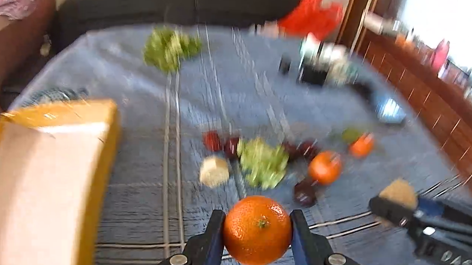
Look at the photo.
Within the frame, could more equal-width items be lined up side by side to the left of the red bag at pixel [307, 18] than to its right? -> Yes
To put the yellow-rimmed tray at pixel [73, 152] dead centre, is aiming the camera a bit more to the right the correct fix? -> No
